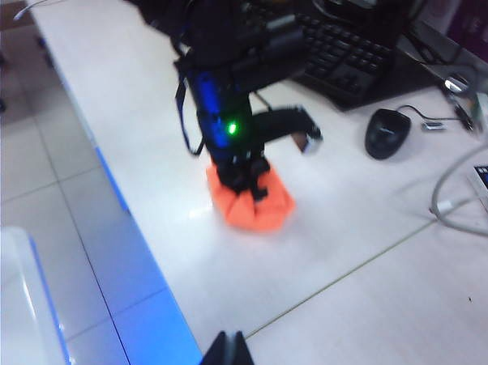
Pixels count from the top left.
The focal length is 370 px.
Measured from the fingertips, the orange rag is 34 cm away.
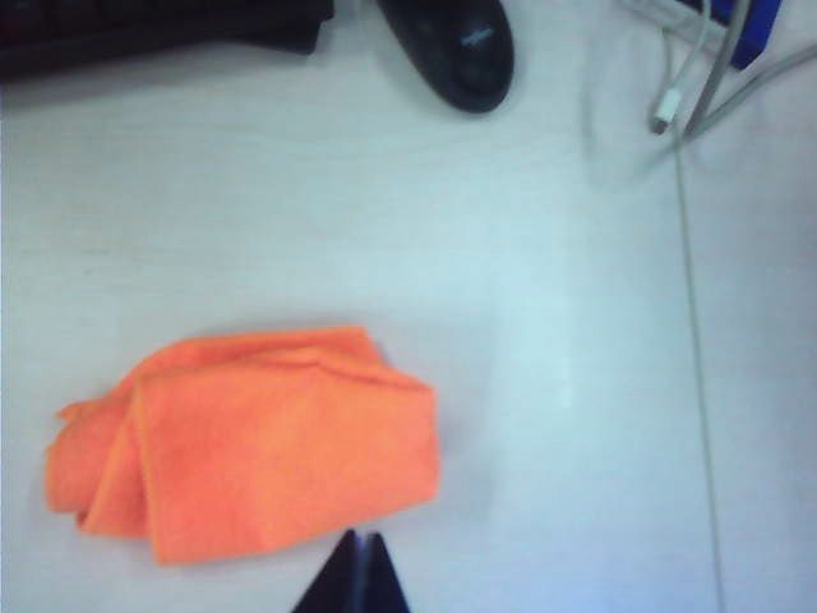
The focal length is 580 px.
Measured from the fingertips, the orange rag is 17 cm away.
